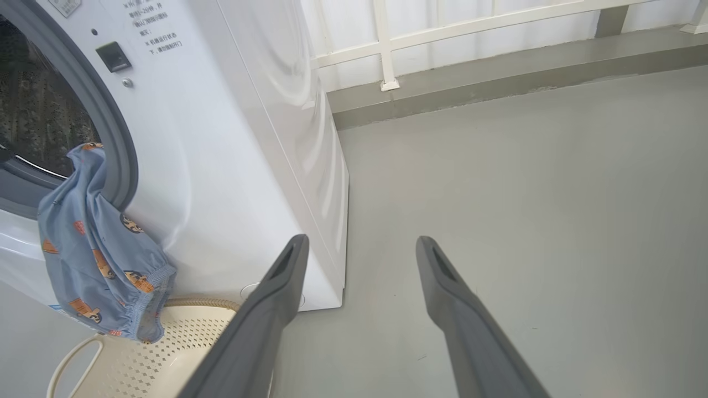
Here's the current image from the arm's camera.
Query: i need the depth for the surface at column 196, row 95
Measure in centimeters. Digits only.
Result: 23.1
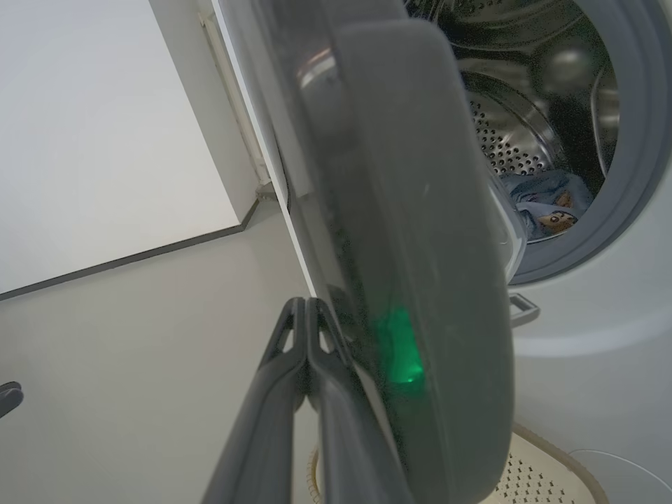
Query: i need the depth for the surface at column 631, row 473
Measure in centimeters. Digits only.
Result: 34.9
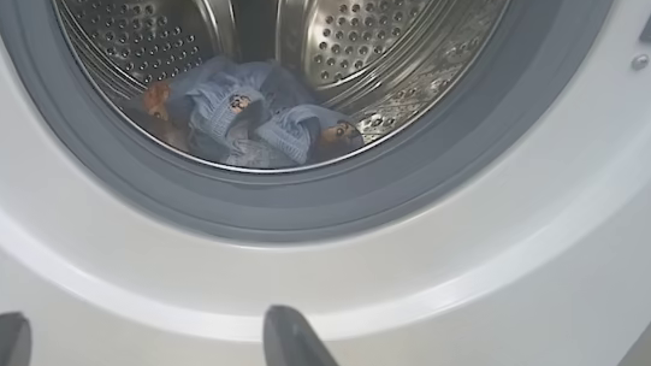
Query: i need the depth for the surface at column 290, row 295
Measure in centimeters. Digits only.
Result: 42.4
